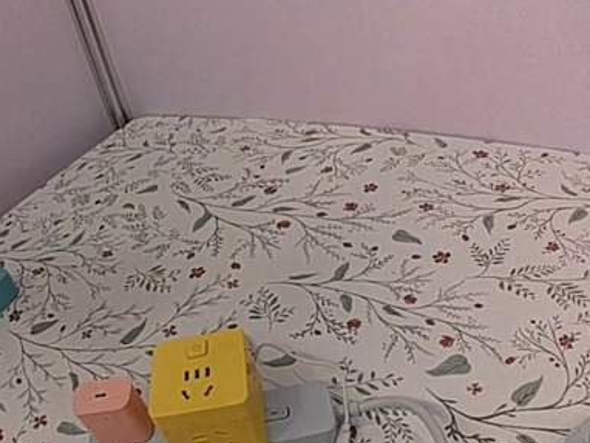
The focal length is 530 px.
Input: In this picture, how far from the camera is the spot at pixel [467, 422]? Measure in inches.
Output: The spot at pixel [467, 422] sits about 13.0 inches away.
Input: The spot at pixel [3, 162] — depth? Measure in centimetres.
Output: Depth: 74.2 centimetres.
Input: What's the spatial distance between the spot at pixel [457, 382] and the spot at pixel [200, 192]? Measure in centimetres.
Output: About 40.4 centimetres.
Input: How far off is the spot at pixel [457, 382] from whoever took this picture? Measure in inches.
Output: The spot at pixel [457, 382] sits about 14.1 inches away.
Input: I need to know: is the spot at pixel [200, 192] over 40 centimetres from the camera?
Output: Yes
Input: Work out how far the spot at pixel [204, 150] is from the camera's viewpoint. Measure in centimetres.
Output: 73.9 centimetres.
